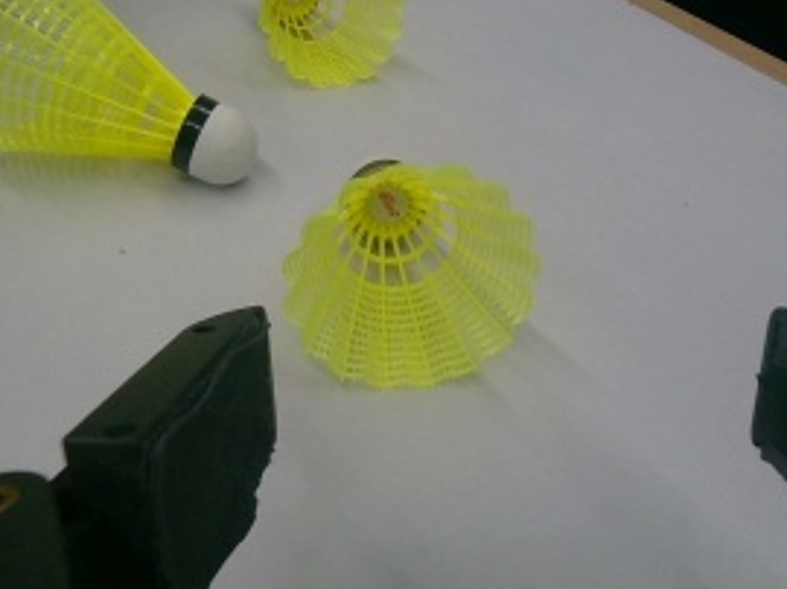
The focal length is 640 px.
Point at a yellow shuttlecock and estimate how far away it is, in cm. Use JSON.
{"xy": [412, 269], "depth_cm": 20.1}
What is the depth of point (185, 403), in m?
0.068
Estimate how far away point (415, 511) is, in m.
0.153
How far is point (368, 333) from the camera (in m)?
0.183
